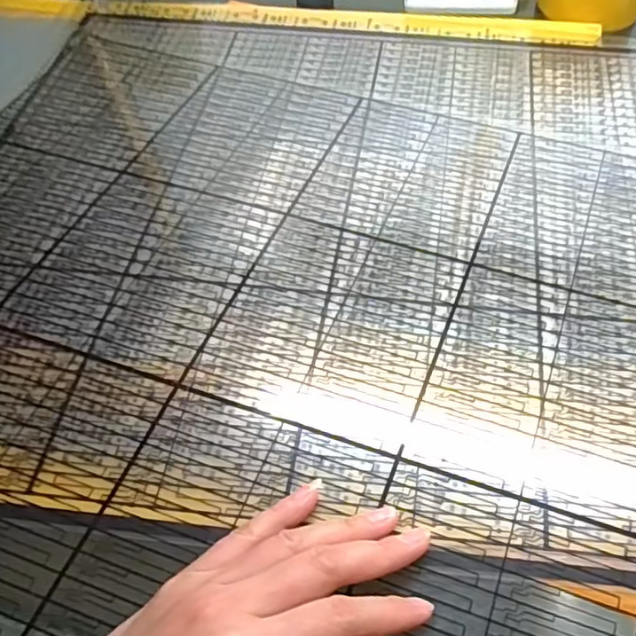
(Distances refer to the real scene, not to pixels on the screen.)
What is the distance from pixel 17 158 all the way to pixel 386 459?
34.3 cm

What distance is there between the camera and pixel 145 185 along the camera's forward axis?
1.398 ft

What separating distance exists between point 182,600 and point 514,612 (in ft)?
0.45

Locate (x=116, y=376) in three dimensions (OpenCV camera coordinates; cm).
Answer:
(-10.3, 3.3, 32.9)

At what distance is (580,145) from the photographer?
416 mm

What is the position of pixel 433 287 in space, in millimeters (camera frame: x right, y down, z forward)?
(71, -16, 347)

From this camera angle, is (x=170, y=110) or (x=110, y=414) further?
(x=170, y=110)

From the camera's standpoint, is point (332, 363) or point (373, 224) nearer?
point (332, 363)

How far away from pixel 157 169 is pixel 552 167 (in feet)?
0.89

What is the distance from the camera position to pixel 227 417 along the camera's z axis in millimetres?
307

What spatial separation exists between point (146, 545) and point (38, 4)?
53.2 cm

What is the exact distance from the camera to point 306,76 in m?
0.49

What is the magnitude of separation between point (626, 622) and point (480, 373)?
13.4 cm

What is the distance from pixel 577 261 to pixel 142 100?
345 millimetres

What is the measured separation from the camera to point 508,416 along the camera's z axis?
0.947 feet

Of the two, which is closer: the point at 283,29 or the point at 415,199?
the point at 415,199

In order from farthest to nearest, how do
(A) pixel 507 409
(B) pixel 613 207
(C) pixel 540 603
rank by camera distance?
1. (B) pixel 613 207
2. (A) pixel 507 409
3. (C) pixel 540 603

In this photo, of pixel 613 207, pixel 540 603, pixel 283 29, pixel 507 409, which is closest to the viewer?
pixel 540 603

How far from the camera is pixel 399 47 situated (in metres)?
0.51

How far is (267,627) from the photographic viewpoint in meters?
0.20

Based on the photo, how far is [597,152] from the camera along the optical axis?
1.350 ft

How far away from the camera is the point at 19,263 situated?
0.39 m

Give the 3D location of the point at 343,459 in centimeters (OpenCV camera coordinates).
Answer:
(1.5, 7.0, 28.6)
